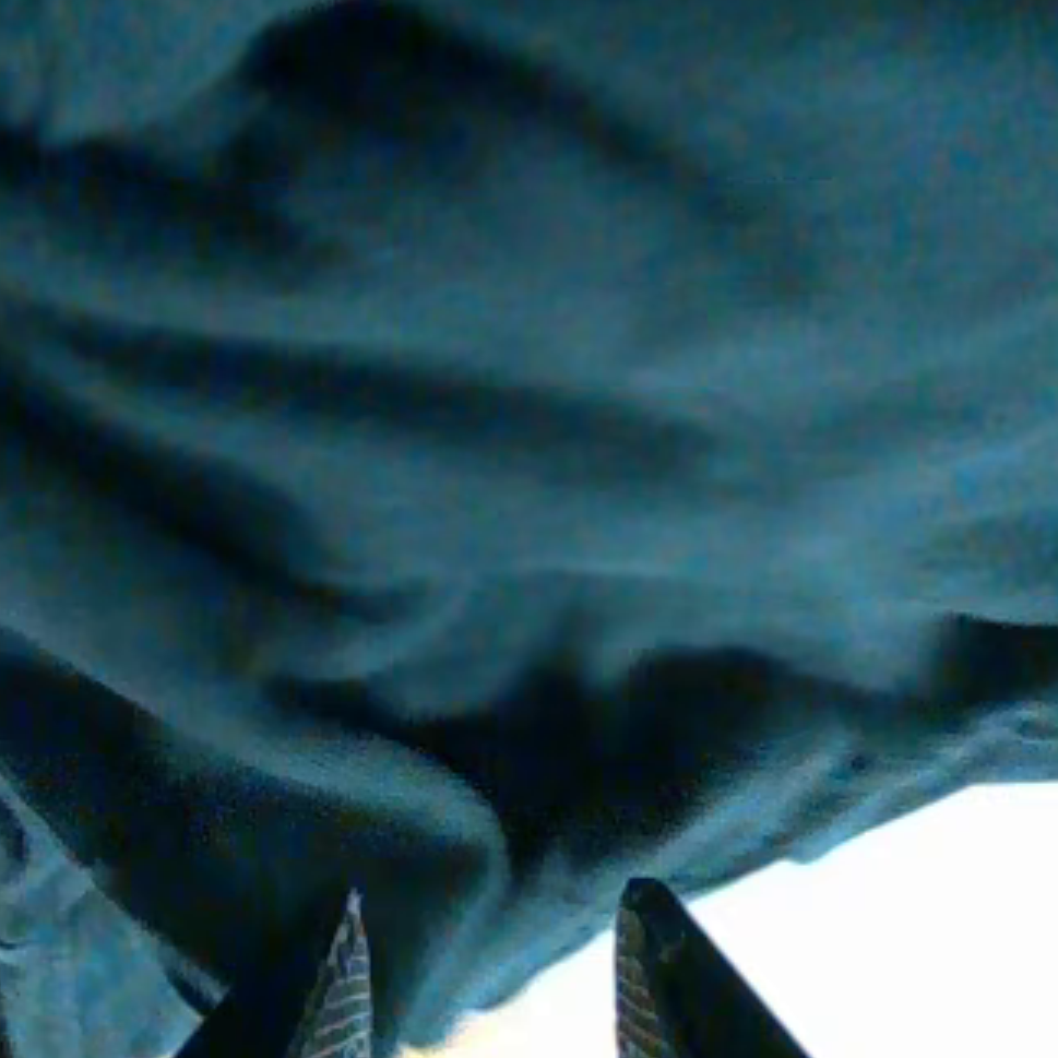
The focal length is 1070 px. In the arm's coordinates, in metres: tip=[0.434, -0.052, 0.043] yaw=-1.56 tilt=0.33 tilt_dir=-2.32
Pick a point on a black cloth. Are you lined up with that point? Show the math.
Black cloth: at (551, 424)
Going straight down, the gripper lands at: (411, 633)
Error right in the image ≈ 0.018 m
Error up in the image ≈ 0.022 m
Image right, in the arm's axes = (cos(yaw), sin(yaw)) = (cos(-1.56), sin(-1.56)) = (0.011, -1.000)
Image up, in the arm's axes = (-sin(yaw), cos(yaw)) = (1.000, 0.011)
Move = error right · image right + error up · image up = 0.018 · (0.011, -1.000) + 0.022 · (1.000, 0.011) = (0.022, -0.018) m
New position = tip + move = (0.434, -0.052) + (0.022, -0.018) = (0.456, -0.070) m
Distance to move = √(0.022² + (-0.018)²) = 0.028 m
Lined up (within 0.02 m)? 0.028 ≥ 0.02, so no
